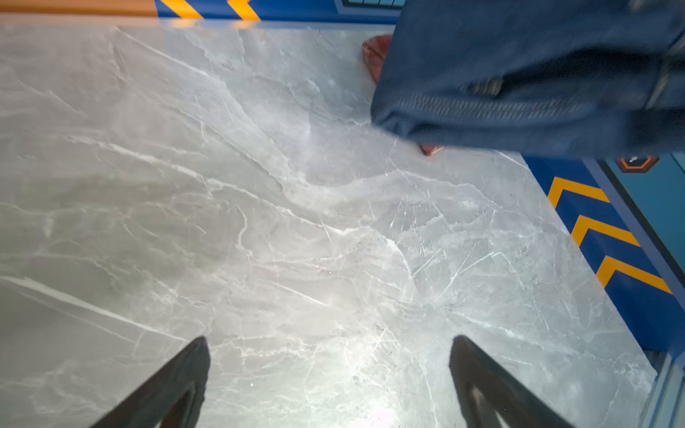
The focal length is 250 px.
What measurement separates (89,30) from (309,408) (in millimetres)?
419

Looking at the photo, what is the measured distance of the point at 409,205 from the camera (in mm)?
342

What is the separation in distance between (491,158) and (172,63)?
504 mm

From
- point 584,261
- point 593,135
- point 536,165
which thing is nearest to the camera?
point 593,135

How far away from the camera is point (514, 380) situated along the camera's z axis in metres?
0.074

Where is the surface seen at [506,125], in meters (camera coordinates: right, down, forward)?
(0.115, -0.058, 0.177)

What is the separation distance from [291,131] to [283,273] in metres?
0.164

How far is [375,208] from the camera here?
31.7 centimetres

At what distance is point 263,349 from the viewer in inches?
8.60

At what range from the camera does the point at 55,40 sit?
0.749ft

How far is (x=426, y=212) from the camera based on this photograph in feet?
1.147

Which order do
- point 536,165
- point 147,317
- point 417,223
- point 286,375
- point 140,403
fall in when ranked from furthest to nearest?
point 536,165, point 417,223, point 286,375, point 147,317, point 140,403

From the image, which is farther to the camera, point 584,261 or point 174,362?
point 584,261

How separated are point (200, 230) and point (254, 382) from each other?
136mm

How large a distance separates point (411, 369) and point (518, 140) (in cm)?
22.8

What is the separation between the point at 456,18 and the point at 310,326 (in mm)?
261

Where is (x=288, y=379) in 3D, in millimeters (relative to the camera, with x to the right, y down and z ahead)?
(-49, 138, 219)

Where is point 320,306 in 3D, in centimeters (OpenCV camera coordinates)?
(-2.3, 8.8, 25.0)

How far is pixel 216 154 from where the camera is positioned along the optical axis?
10.12 inches

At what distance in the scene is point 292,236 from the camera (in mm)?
262

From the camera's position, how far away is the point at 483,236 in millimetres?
379

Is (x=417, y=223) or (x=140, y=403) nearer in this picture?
(x=140, y=403)

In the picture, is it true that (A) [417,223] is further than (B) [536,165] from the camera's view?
No
